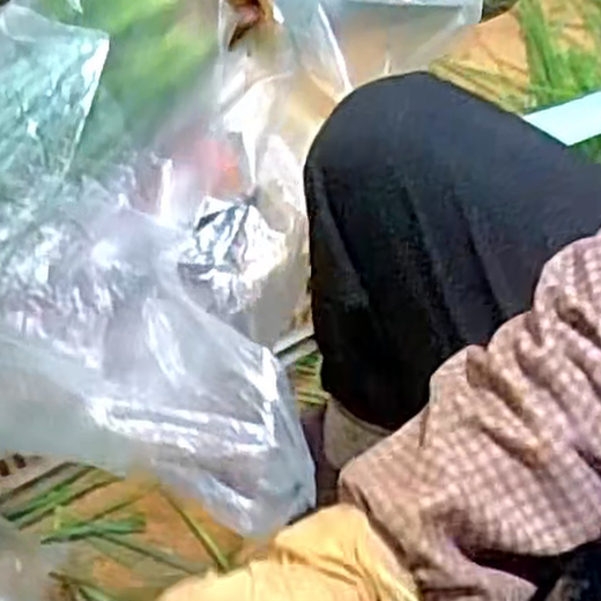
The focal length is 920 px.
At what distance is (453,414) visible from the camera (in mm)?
400

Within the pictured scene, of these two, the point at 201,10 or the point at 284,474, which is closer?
the point at 284,474

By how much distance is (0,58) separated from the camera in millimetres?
612

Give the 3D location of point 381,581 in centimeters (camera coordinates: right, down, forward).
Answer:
(3.1, 11.0, 37.3)

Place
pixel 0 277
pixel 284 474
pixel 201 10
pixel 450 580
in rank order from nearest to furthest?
pixel 450 580, pixel 284 474, pixel 0 277, pixel 201 10

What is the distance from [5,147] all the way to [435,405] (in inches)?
13.71

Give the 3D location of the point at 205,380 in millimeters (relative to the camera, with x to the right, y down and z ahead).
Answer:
(-48, 40, 454)

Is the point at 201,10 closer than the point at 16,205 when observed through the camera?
No

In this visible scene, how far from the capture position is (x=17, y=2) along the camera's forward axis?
0.631m

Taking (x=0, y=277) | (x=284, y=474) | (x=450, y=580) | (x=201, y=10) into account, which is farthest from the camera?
(x=201, y=10)

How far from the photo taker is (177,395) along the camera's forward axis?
448mm

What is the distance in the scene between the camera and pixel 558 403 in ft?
1.305

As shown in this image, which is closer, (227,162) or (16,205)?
(16,205)

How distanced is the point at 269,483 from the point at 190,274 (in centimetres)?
25.7

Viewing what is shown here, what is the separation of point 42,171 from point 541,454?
36.1 cm

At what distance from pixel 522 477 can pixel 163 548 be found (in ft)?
1.676

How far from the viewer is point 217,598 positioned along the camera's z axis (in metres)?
0.375

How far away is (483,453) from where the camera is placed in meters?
0.392

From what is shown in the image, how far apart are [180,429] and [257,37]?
1.350 ft

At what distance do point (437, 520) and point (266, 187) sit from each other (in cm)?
38.9

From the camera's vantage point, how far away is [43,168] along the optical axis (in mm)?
586

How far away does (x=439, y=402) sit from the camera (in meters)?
0.404

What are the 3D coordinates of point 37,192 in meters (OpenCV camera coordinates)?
(-0.169, -0.070, 0.575)
